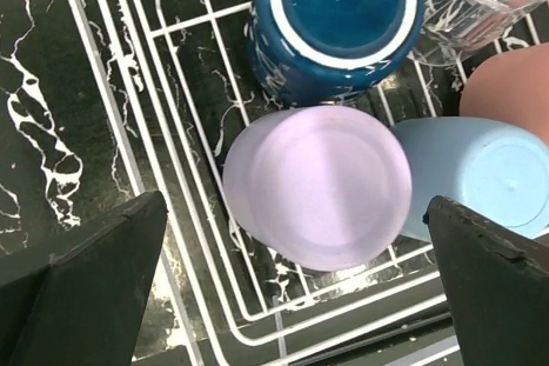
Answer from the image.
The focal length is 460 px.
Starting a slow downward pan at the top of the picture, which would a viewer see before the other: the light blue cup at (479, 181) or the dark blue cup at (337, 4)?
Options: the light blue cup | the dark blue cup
the dark blue cup
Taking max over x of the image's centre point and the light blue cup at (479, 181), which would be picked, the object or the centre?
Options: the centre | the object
the object
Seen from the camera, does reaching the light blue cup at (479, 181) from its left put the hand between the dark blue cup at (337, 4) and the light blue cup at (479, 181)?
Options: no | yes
yes
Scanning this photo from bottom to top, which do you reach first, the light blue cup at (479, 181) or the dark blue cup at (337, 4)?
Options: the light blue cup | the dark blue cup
the light blue cup
